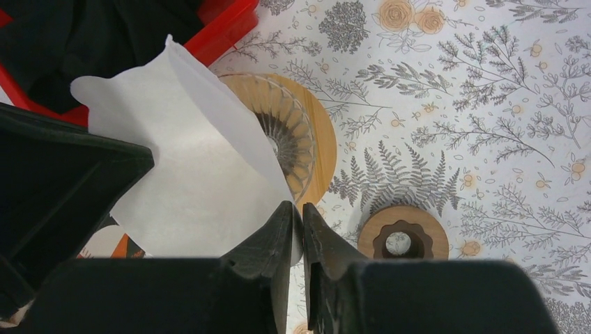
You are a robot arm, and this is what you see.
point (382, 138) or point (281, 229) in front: Point (281, 229)
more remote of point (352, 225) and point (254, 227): Point (352, 225)
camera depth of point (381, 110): 35.8 centimeters
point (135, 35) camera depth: 32.0 centimeters
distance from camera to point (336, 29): 36.0 centimeters
